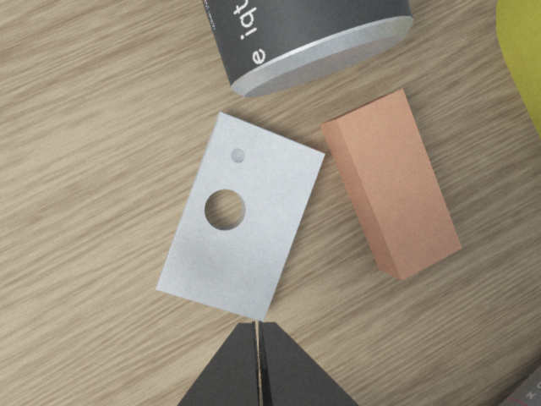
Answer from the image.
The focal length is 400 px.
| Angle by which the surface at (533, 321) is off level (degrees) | 0° |
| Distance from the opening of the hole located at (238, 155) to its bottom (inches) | 0.2 inches |
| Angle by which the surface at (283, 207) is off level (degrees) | 0° |
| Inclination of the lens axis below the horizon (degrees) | 76° |
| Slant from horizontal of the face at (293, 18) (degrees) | 29° |
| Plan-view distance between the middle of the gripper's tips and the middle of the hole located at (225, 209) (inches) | 1.5 inches |
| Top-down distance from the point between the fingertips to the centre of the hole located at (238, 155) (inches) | 2.5 inches |
